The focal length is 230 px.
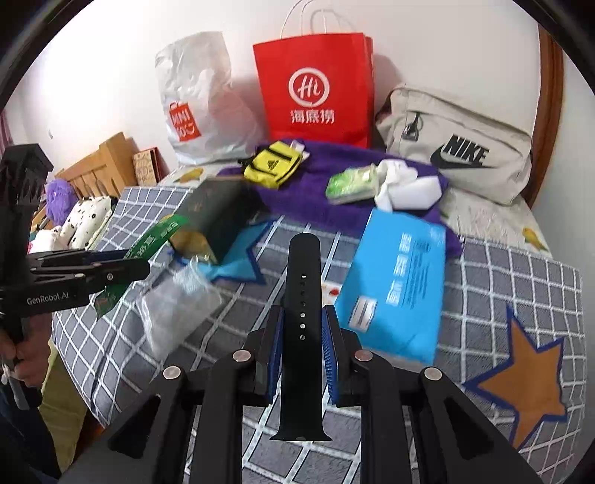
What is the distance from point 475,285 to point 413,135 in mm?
293

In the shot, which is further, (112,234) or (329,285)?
(112,234)

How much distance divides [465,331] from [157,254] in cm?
42.3

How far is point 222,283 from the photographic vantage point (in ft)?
0.859

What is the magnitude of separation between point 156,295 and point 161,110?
72.7cm

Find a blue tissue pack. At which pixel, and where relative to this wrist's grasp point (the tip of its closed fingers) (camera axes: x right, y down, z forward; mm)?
(398,287), offset (75, -10, 40)

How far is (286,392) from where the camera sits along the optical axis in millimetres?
95

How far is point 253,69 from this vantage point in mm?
450

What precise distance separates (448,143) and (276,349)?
0.434m

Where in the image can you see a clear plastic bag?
(175, 302)

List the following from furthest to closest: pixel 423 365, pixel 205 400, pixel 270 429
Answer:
pixel 270 429
pixel 423 365
pixel 205 400

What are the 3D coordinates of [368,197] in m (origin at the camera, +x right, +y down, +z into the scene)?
(0.093, -0.079, 0.308)

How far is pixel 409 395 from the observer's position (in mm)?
60

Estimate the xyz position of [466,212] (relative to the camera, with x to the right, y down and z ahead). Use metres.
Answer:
(0.281, -0.071, 0.314)

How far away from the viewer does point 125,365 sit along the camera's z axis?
0.596 feet

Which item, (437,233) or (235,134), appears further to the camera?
(235,134)

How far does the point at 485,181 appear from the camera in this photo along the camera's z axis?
31.5cm

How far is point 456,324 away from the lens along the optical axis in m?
0.193

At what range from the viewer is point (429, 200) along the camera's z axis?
10.25 inches

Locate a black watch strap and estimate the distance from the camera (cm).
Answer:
(303,298), 12.6 cm
